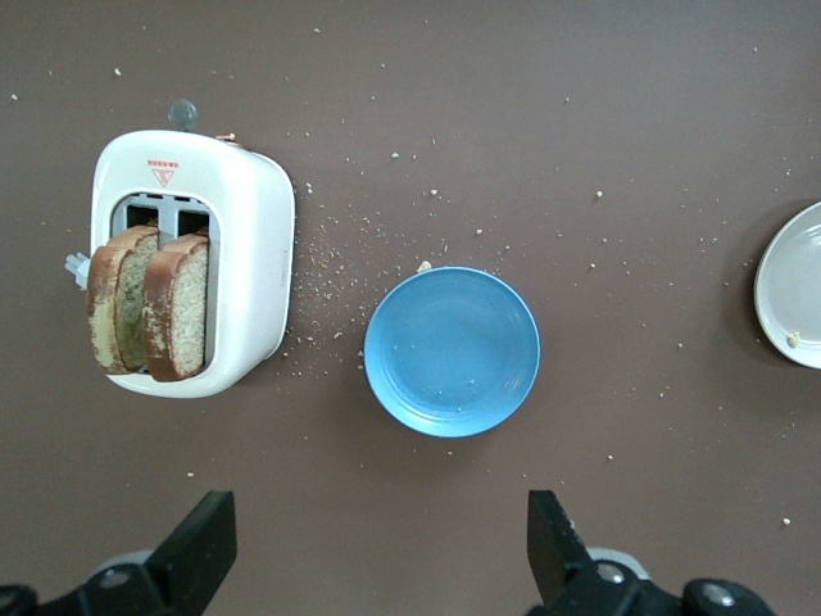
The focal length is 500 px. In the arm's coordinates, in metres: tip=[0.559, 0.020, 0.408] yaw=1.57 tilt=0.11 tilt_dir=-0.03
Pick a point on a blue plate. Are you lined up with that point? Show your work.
Blue plate: at (452, 350)
Going straight down, the gripper lands at: (406, 299)
Error right in the picture ≈ 0.051 m
Error up in the picture ≈ -0.063 m
Picture right, in the arm's axes = (cos(yaw), sin(yaw)) = (cos(1.57), sin(1.57)) = (0.001, 1.000)
Picture up, in the arm's axes = (-sin(yaw), cos(yaw)) = (-1.000, 0.001)
Move = error right * picture right + error up * picture up = 0.051 * (0.001, 1.000) + (-0.063) * (-1.000, 0.001) = (0.063, 0.051) m
New position = tip + move = (0.559, 0.020) + (0.063, 0.051) = (0.622, 0.071) m
Length of the move = sqrt(0.063^2 + 0.051^2) = 0.081 m
Lined up (within 0.02 m)? 0.081 >= 0.02, so no
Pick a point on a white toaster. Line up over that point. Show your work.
White toaster: at (250, 244)
Going straight down, the gripper lands at: (406, 299)
Error right in the picture ≈ -0.125 m
Error up in the picture ≈ 0.071 m
Picture right, in the arm's axes = (cos(yaw), sin(yaw)) = (cos(1.57), sin(1.57)) = (0.001, 1.000)
Picture up, in the arm's axes = (-sin(yaw), cos(yaw)) = (-1.000, 0.001)
Move = error right * picture right + error up * picture up = -0.125 * (0.001, 1.000) + 0.071 * (-1.000, 0.001) = (-0.071, -0.125) m
New position = tip + move = (0.559, 0.020) + (-0.071, -0.125) = (0.488, -0.105) m
Length of the move = sqrt((-0.071)^2 + (-0.125)^2) = 0.144 m
Lined up before the move (within 0.02 m)? 0.144 >= 0.02, so no
